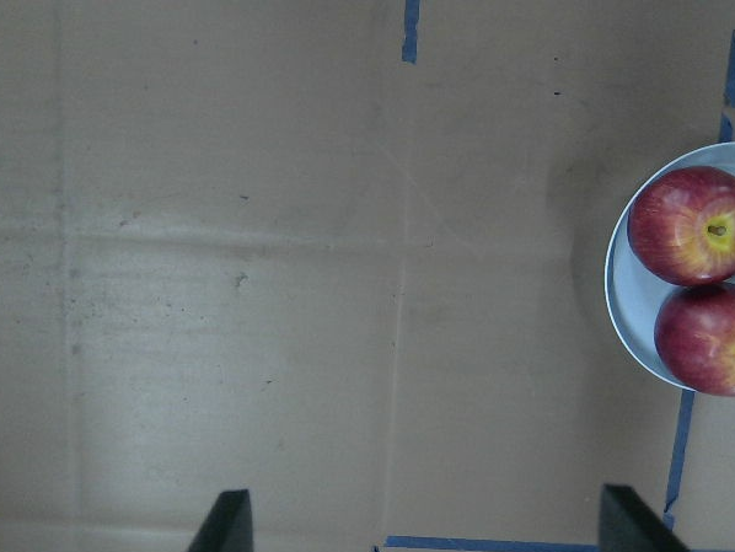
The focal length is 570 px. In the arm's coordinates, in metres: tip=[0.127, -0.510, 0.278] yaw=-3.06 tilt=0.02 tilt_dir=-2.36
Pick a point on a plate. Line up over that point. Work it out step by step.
Plate: at (636, 291)
Going straight down, the gripper lands at: (392, 340)
Gap right in the picture ≈ 0.179 m
Gap up in the picture ≈ 0.034 m
Picture right, in the arm's axes = (cos(yaw), sin(yaw)) = (cos(-3.06), sin(-3.06)) = (-0.997, -0.082)
Picture up, in the arm's axes = (-sin(yaw), cos(yaw)) = (0.082, -0.997)
Move = gap right × picture right + gap up × picture up = 0.179 × (-0.997, -0.082) + 0.034 × (0.082, -0.997) = (-0.176, -0.049) m
Target = tip + move = (0.127, -0.510) + (-0.176, -0.049) = (-0.049, -0.559) m
Length of the move = √((-0.176)² + (-0.049)²) = 0.183 m
Lined up before moving (within 0.02 m)? 0.183 ≥ 0.02, so no
